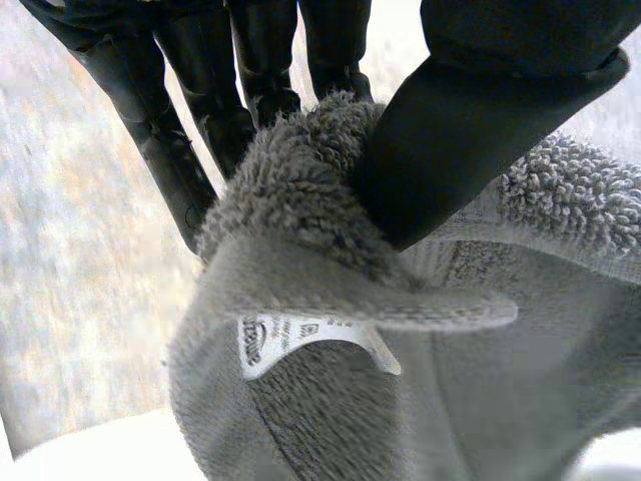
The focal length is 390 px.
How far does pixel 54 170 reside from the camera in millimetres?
616

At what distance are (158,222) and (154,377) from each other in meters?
0.27

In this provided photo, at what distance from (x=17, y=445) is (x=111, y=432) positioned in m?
0.14

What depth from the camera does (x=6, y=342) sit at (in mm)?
616

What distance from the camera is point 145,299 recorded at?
0.66 meters

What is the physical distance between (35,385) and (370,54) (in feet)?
2.66

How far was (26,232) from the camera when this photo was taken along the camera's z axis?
0.61 meters

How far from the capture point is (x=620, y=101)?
87.8cm

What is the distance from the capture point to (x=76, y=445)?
618mm

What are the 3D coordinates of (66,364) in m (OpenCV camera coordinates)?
(-0.418, 0.198, 0.640)

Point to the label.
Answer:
(291, 336)

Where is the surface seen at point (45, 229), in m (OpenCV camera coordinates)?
(-0.438, -0.022, 0.619)

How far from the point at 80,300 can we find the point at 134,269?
97 mm

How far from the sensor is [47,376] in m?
0.63

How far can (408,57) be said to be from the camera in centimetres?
75.1
